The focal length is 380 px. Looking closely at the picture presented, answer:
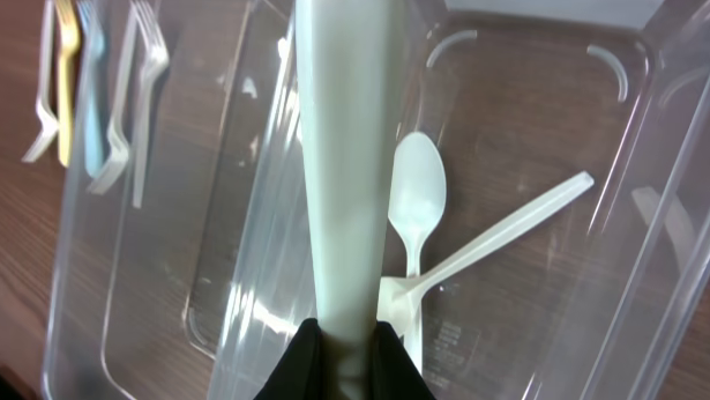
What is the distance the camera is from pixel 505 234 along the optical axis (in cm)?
20.5

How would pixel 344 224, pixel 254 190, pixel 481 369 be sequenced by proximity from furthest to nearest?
pixel 254 190
pixel 481 369
pixel 344 224

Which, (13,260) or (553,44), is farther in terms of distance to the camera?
(13,260)

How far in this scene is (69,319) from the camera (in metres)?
0.368

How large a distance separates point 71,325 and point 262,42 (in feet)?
1.119

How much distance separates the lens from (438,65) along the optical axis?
216 mm

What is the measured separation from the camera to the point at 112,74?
329 mm

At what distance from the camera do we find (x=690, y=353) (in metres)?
0.176

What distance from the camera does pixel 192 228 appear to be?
11.67 inches

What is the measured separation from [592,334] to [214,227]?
253 mm

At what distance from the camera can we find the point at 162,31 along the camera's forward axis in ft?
0.990

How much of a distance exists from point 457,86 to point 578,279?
0.396 ft

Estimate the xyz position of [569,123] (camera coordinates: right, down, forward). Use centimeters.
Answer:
(10.9, -3.9, 19.2)

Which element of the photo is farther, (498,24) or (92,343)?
(92,343)

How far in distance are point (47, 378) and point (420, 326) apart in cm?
41.7

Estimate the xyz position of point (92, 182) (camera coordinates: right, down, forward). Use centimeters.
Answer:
(-24.6, -1.7, 34.3)

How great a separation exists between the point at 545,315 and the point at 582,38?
14.2 cm

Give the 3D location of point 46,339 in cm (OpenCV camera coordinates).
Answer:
(-32.7, 14.8, 38.5)

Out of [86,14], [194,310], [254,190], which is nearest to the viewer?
[254,190]

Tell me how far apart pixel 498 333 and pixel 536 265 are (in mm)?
44

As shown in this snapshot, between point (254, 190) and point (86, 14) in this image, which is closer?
point (254, 190)

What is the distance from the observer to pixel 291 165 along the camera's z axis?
25.7cm

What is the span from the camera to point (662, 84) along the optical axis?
0.177 m
